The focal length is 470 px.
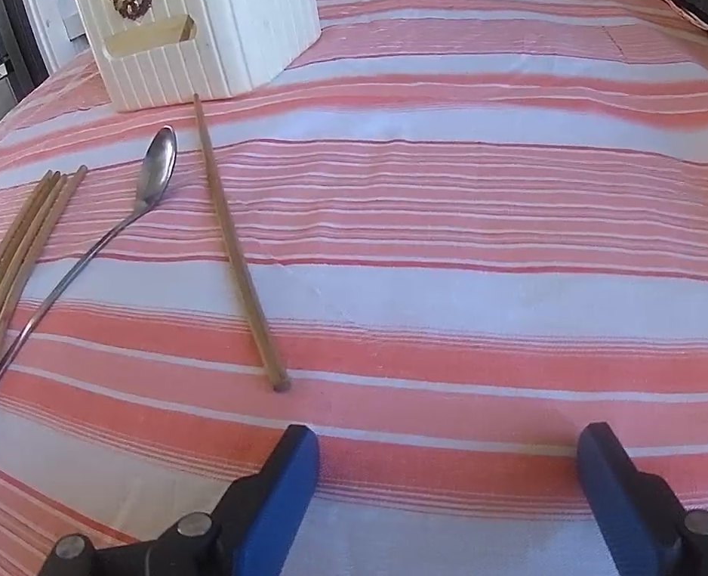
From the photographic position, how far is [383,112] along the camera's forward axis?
0.764ft

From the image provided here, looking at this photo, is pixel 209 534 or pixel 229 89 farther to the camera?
pixel 229 89

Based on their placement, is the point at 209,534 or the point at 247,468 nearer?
the point at 209,534

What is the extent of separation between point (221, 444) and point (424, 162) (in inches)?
5.55

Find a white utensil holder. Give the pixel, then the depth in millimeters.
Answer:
(204, 10), 239 millimeters

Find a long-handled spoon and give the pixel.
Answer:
(100, 236)

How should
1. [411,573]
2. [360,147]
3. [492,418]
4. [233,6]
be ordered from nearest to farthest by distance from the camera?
[411,573] → [492,418] → [360,147] → [233,6]

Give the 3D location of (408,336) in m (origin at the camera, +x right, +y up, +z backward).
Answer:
(0.017, -0.015, -0.140)

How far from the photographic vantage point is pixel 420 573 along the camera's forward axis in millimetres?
95

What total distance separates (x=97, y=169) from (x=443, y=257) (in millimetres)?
240

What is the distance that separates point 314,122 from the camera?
238 mm

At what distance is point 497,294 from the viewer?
14.4cm

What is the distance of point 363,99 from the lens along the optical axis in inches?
9.68

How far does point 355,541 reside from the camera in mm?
103

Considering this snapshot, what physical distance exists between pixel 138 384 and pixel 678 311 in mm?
184

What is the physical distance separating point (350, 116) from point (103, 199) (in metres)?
0.149

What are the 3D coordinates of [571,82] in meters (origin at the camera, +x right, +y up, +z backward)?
(0.120, 0.121, -0.227)

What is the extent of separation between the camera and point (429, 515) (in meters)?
0.104

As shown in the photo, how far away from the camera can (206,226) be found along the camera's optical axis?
7.81 inches
